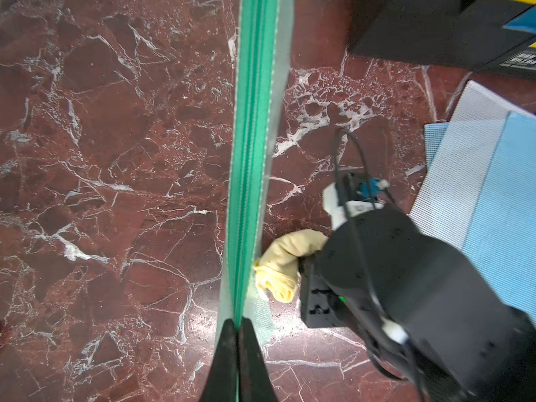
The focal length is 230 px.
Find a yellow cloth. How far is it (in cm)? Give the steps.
Position in the image: (276, 265)
Edges: (268, 289), (303, 229)
Size in pixels = sqrt((303 - 268)^2 + (289 - 229)^2) = 69 px
Actual size ≈ 8.7 cm
Depth = focal length * actual size / size in pixels = 230 * 8.7 / 69 = 29.0 cm
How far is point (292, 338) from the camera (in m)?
0.33
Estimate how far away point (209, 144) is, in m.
0.34
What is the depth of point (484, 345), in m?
0.11
